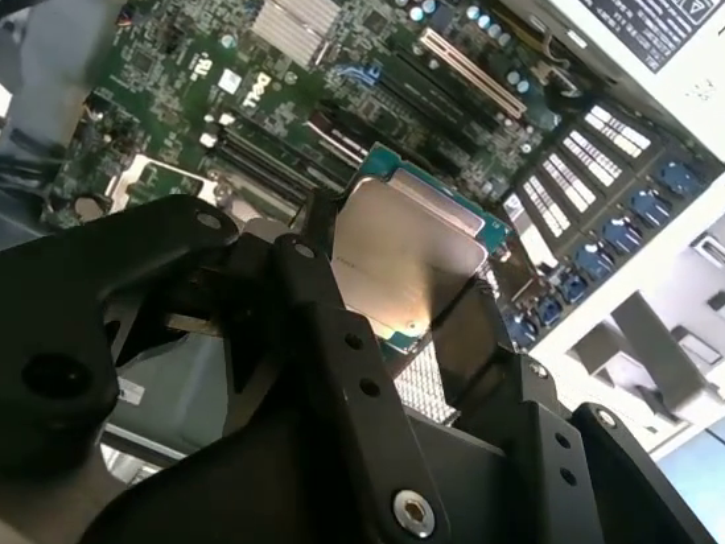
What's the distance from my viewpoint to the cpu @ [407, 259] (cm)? 14.5 cm.
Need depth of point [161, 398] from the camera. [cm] 36.9 cm.
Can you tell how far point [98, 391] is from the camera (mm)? 63 mm.
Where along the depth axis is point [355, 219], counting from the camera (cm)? 13.9 cm.
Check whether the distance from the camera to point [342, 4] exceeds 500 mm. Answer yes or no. No.
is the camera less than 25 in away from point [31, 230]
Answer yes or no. Yes.
